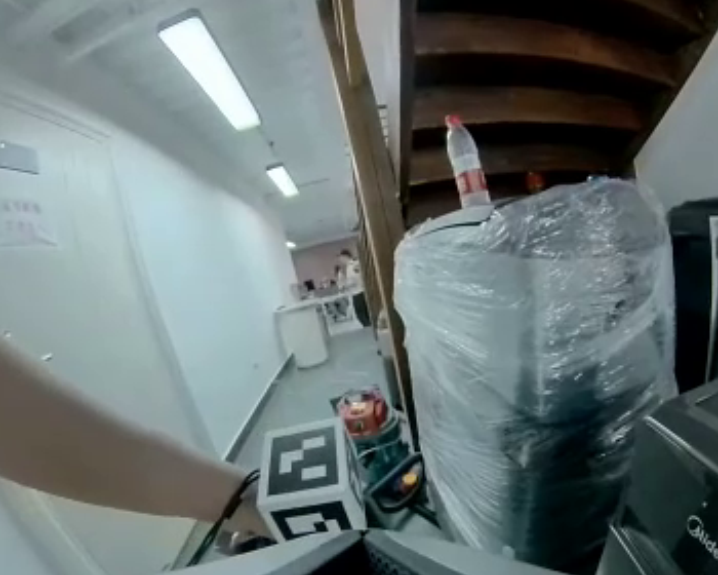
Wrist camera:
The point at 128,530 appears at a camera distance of 29.7 inches.
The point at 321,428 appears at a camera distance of 8.6 inches.
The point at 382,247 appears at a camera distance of 53.3 inches.
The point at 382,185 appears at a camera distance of 52.5 inches.
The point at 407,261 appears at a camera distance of 32.2 inches.
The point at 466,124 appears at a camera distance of 43.3 inches.
